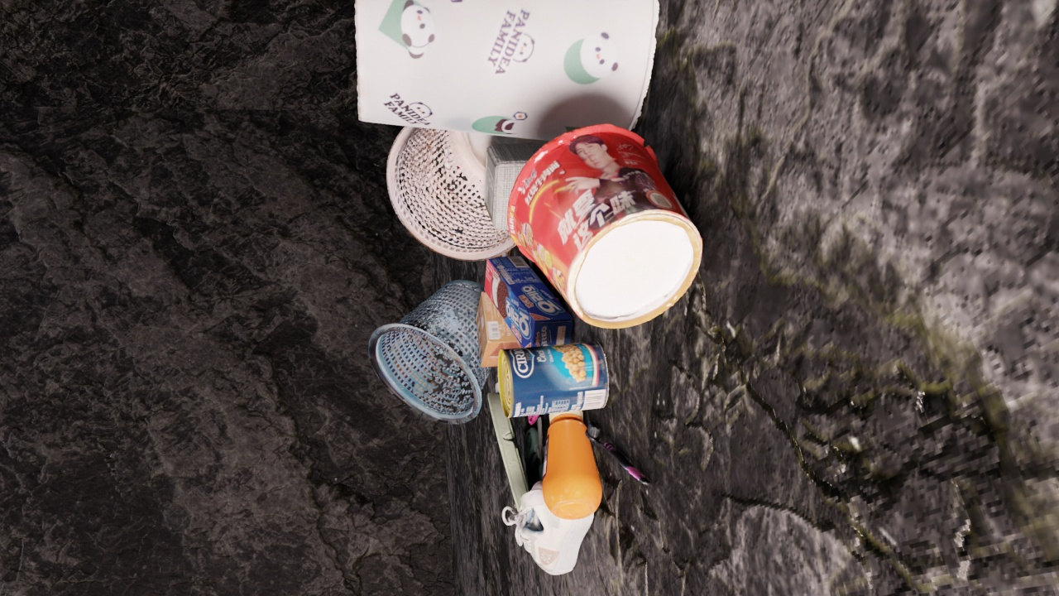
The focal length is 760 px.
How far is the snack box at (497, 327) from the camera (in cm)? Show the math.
Opposite edges: (485, 292), (491, 367)
Physical size ≈ 12.3 cm
Size in pixels = sqrt((491 - 485)^2 + (367 - 292)^2) = 75 px
Distance = focal length * physical size / size in pixels = 760 * 12.3 / 75 = 124.6 cm
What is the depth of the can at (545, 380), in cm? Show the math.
Opposite edges: (498, 384), (607, 374)
Physical size ≈ 12.1 cm
Size in pixels = sqrt((607 - 498)^2 + (384 - 374)^2) = 109 px
Distance = focal length * physical size / size in pixels = 760 * 12.1 / 109 = 84.4 cm
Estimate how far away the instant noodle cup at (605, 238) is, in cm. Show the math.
Opposite edges: (549, 141), (651, 319)
Physical size ≈ 16.1 cm
Size in pixels = sqrt((651 - 549)^2 + (319 - 141)^2) = 205 px
Distance = focal length * physical size / size in pixels = 760 * 16.1 / 205 = 59.7 cm
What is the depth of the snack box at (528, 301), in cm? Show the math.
Opposite edges: (496, 257), (556, 345)
Physical size ≈ 14.4 cm
Size in pixels = sqrt((556 - 496)^2 + (345 - 257)^2) = 107 px
Distance = focal length * physical size / size in pixels = 760 * 14.4 / 107 = 102.3 cm
